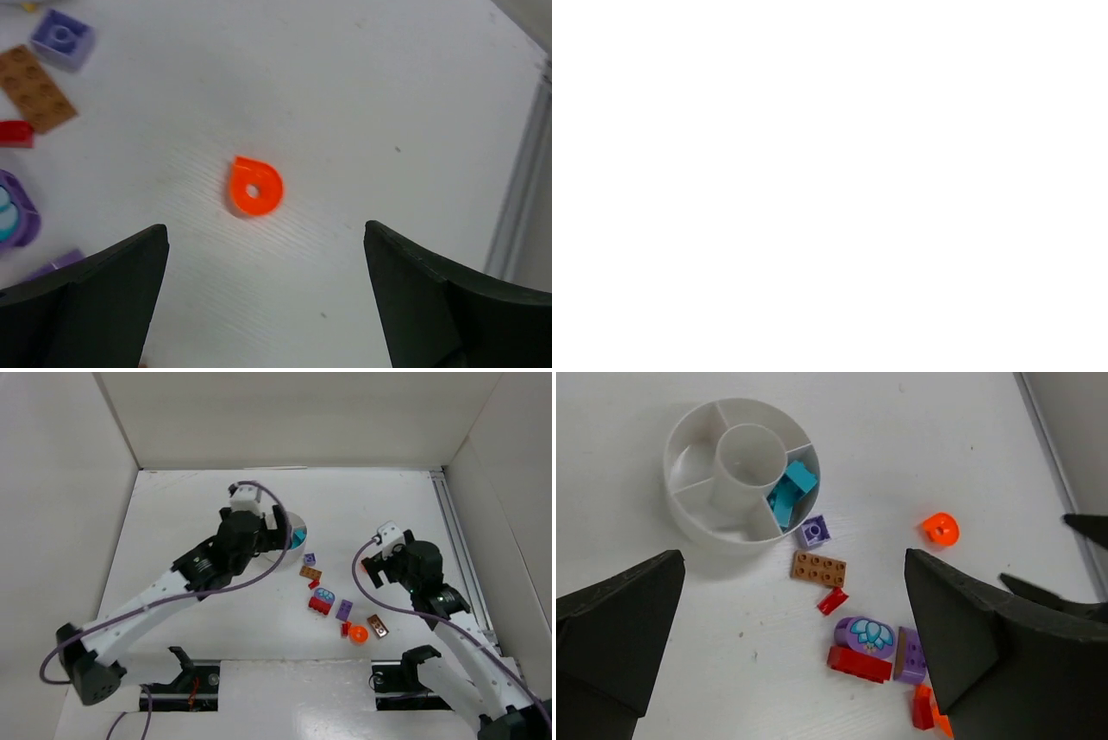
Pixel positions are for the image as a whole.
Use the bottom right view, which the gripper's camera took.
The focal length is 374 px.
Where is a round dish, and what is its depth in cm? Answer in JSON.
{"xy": [694, 526], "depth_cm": 32.2}
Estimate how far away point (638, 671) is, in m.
0.113
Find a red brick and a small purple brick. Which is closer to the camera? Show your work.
Red brick: at (859, 664), depth ≈ 39.6 cm
Small purple brick: at (814, 532), depth ≈ 44.4 cm
Depths: 39.6 < 44.4
Closer to the camera: red brick
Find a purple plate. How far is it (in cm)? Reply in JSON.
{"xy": [911, 655], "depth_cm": 43.2}
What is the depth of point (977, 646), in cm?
8.8
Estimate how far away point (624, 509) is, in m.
0.390
